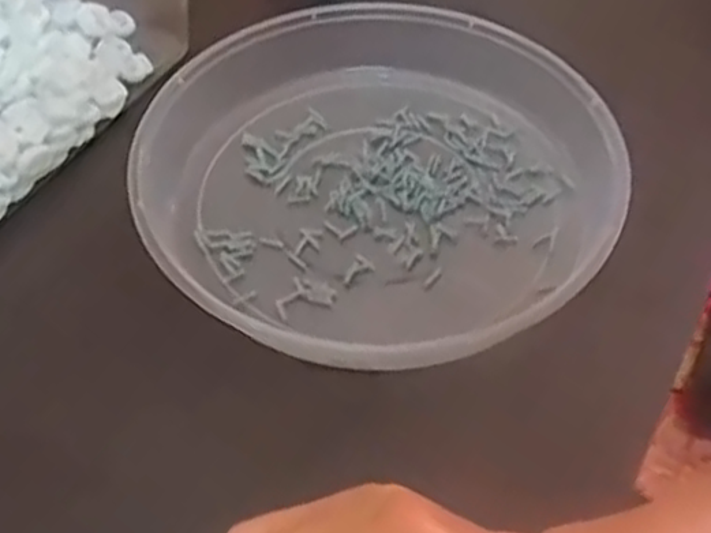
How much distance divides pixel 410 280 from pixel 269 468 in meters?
0.110

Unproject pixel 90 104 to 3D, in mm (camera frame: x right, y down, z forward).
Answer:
(-146, -89, 496)

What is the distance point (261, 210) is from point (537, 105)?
16.3 centimetres

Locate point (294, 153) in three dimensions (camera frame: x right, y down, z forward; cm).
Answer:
(-3.3, -6.2, 48.9)

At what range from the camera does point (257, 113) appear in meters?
0.511

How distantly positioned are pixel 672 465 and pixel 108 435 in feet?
1.616

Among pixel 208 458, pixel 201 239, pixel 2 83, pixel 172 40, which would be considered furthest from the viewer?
pixel 172 40

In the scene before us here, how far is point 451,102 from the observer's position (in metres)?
0.512

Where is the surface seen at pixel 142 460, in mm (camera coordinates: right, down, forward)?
(-93, 84, 391)

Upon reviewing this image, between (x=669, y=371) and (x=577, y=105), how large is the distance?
143 millimetres

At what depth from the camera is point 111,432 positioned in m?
0.391

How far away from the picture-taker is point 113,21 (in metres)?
0.560

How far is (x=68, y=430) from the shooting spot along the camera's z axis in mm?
387

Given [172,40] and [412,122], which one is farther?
[172,40]

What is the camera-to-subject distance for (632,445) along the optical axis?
43.6 cm

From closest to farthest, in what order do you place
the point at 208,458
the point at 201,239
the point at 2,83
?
the point at 208,458, the point at 201,239, the point at 2,83

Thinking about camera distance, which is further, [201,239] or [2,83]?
[2,83]

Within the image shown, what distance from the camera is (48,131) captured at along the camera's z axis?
1.548 ft

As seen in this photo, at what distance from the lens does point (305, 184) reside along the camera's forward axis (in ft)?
1.544

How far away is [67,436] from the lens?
38.6cm

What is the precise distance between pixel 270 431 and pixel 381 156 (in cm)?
16.2

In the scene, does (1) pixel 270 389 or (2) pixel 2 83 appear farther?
(2) pixel 2 83
